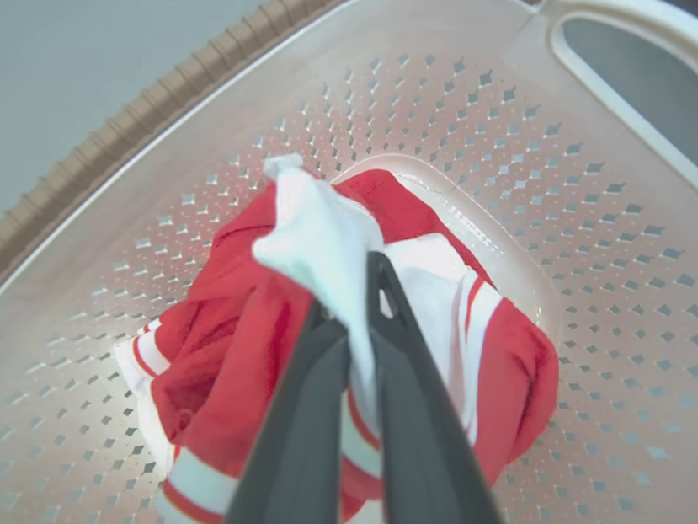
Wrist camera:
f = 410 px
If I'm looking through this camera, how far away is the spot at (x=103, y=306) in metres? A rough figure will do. Approx. 0.19 meters
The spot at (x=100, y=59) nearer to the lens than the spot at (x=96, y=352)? No
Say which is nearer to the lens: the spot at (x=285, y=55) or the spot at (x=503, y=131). The spot at (x=285, y=55)
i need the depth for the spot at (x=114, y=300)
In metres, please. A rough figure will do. Approx. 0.19 meters
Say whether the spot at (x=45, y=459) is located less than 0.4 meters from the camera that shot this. Yes
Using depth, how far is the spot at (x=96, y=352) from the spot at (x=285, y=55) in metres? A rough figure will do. Approx. 0.17 meters
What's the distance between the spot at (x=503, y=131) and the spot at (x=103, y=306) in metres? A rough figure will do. Approx. 0.20 meters
